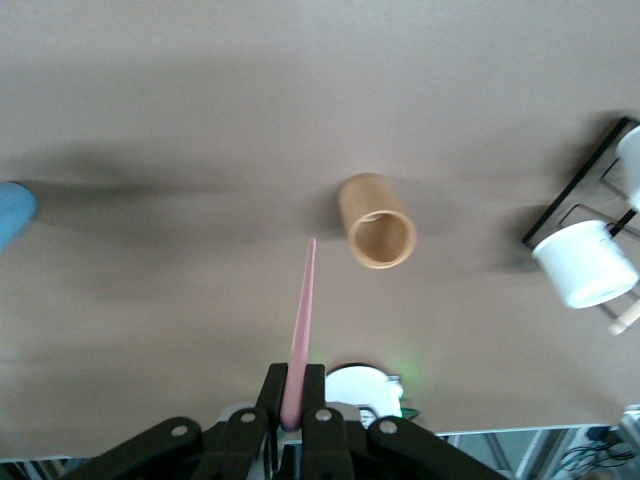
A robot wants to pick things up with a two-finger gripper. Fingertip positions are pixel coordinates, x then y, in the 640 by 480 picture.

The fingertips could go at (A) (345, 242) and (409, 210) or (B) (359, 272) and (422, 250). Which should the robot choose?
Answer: A

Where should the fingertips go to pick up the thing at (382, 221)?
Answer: [[344, 240], [411, 215]]

